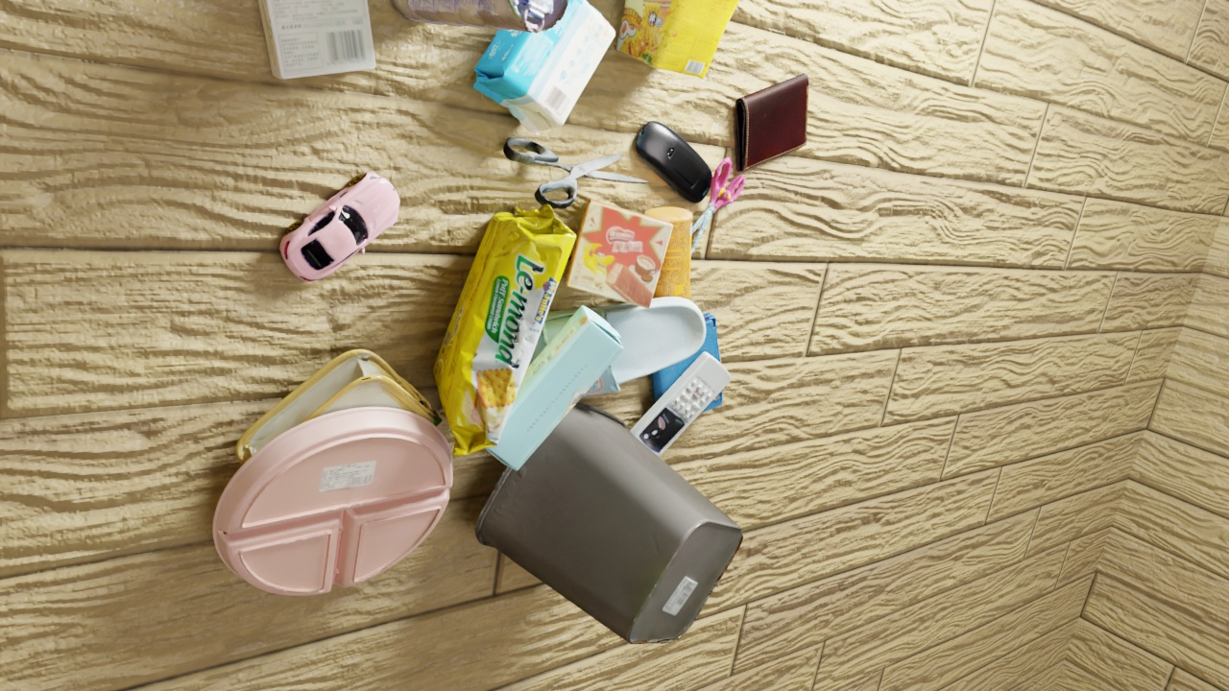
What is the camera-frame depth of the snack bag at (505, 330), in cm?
87.1
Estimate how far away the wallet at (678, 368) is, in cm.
114.3
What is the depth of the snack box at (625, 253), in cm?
95.8
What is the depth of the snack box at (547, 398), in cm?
91.2
